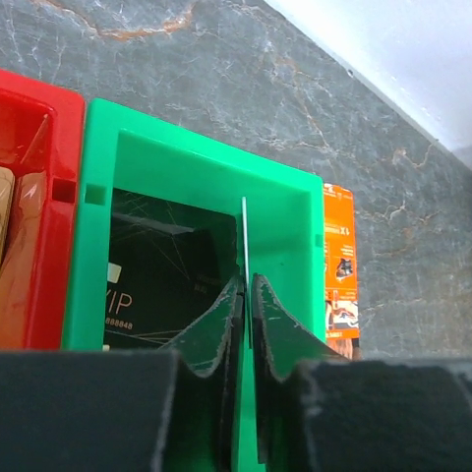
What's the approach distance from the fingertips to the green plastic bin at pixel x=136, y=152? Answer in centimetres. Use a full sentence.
The axial distance from the jaws to the green plastic bin at pixel x=136, y=152 is 4.4 cm.
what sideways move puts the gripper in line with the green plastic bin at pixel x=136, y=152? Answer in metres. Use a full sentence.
The off-center distance of the green plastic bin at pixel x=136, y=152 from the gripper centerline is 0.045 m left.
